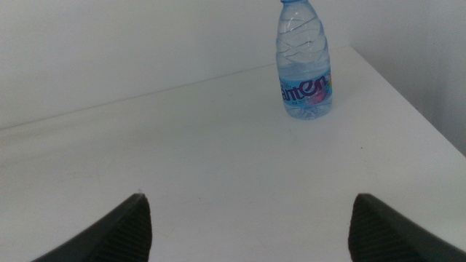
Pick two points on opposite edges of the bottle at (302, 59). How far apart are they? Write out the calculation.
Actual span ≈ 6.3 cm
Edges: (277, 61), (329, 57)
Span in pixels = √((329 − 277)² + (61 − 57)²) = 52 px
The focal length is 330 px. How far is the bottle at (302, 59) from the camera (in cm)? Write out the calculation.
Depth = focal length × actual span / span in pixels = 330 × 6.3 / 52 = 40.0 cm
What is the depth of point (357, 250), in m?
0.11
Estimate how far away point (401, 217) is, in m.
0.10
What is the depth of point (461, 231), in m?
0.26
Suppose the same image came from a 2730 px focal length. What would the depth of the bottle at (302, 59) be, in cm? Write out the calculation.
Depth = focal length × actual span / span in pixels = 2730 × 6.3 / 52 = 330.8 cm
